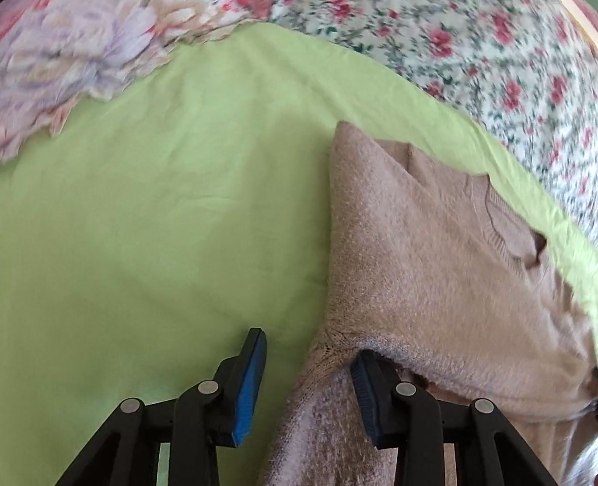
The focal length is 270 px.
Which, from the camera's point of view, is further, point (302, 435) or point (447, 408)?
point (302, 435)

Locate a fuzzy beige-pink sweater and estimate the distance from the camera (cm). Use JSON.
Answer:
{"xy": [434, 254], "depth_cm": 15.1}

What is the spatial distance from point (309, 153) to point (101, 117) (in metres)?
0.177

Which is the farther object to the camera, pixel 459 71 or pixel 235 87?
pixel 459 71

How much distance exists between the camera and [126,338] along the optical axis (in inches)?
3.68

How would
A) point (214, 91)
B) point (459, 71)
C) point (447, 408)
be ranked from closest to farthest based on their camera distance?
point (447, 408) < point (214, 91) < point (459, 71)

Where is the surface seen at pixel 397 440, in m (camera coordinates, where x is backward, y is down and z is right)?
(-0.058, 0.055, 0.028)

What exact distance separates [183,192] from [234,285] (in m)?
0.065

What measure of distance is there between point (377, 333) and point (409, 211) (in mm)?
95

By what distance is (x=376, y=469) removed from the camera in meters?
0.083

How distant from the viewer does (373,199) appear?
0.500 ft

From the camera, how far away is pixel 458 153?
281 millimetres

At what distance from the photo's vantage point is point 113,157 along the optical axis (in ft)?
0.470

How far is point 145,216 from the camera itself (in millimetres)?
130

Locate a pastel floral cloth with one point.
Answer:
(57,70)

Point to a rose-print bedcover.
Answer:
(508,61)

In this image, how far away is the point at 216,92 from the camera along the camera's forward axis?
0.675 ft

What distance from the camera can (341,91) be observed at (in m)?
0.257

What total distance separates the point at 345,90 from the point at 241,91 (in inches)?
4.49

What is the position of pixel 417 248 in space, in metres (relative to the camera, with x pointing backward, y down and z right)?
(-0.147, 0.002, 0.069)

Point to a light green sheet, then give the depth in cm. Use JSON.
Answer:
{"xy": [136, 236], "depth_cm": 12.2}
